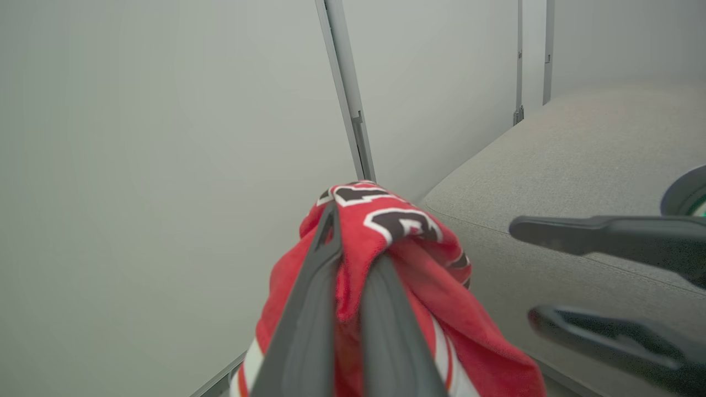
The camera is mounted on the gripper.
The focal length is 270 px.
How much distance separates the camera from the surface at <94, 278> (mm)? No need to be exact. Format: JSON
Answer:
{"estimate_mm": 429}
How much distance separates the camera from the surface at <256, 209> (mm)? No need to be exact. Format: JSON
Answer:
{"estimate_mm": 598}
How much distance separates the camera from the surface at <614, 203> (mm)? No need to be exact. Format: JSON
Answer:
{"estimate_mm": 378}
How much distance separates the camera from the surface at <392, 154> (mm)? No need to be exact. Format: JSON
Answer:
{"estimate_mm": 862}
